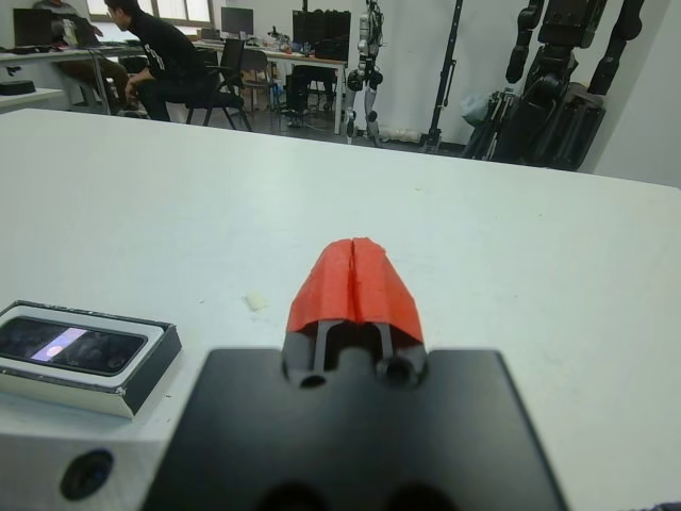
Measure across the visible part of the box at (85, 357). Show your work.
Actual size ≈ 5.4 cm
Edge pixels: (78, 408), (93, 312)
Size in pixels = sqrt((93 - 78)^2 + (408 - 312)^2) = 97 px
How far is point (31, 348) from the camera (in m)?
0.163
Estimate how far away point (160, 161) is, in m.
0.472
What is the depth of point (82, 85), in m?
2.277
